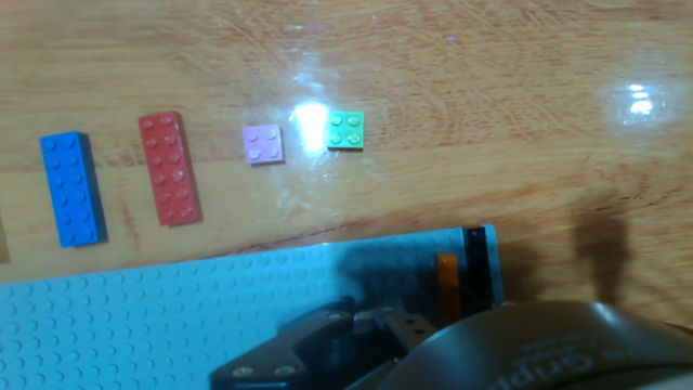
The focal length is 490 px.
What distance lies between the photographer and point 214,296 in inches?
8.61

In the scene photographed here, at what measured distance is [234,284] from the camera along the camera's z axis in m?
0.218

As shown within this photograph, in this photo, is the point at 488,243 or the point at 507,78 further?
the point at 507,78

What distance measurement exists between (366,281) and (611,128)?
5.37 inches

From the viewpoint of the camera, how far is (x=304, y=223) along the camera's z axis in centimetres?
22.6

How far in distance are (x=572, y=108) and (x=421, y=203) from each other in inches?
3.30

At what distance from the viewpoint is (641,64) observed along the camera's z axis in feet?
0.764

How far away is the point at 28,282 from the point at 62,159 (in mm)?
57

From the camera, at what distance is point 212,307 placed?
8.59 inches

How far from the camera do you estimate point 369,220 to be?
22.8 centimetres

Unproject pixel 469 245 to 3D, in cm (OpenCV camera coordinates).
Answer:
(5.1, 2.1, 21.4)

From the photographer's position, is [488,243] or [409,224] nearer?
[488,243]

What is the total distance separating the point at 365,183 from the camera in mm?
227

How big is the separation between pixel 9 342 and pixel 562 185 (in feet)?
0.859

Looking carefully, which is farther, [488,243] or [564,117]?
[564,117]

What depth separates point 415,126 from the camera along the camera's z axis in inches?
8.96

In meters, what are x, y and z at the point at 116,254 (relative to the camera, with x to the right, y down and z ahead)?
(-0.107, 0.026, 0.222)

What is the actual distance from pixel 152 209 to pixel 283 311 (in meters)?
0.075

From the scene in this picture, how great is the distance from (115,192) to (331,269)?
0.340 ft

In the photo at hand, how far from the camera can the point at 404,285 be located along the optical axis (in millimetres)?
214

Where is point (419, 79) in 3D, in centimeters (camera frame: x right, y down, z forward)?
(3.1, -5.5, 22.7)
